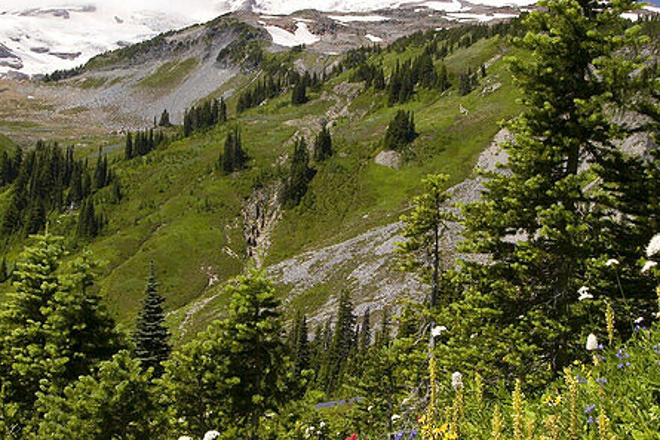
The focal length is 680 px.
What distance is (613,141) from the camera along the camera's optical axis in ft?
57.8

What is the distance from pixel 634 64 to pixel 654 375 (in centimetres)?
1197

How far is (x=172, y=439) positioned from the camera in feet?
46.5

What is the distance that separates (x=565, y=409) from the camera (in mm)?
6530

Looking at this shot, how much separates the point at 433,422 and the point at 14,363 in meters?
20.5

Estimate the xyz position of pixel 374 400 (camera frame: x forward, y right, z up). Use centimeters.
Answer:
(3566, 233, -932)

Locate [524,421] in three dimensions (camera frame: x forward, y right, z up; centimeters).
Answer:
(462, 131, -135)

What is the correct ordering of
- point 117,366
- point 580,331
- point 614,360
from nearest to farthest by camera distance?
point 614,360 → point 117,366 → point 580,331

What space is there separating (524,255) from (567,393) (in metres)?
9.58

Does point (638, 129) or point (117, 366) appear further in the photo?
point (638, 129)

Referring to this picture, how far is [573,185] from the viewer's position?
659 inches

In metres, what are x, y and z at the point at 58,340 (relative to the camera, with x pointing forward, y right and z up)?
(22.72, -9.01, -3.94)

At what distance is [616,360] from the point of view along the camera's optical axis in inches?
299

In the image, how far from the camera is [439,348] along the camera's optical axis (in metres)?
19.2

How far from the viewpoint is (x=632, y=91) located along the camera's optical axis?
55.1 feet

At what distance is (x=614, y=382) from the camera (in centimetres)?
682

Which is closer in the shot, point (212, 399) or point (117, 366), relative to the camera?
point (117, 366)

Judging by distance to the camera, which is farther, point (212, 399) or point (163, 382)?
point (212, 399)

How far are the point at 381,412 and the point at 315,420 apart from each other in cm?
258

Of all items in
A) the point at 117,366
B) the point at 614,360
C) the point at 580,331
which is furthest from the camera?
the point at 580,331

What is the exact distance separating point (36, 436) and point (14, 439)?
4.16ft

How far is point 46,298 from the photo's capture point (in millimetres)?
24896

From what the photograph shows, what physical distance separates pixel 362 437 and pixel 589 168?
11.2 meters
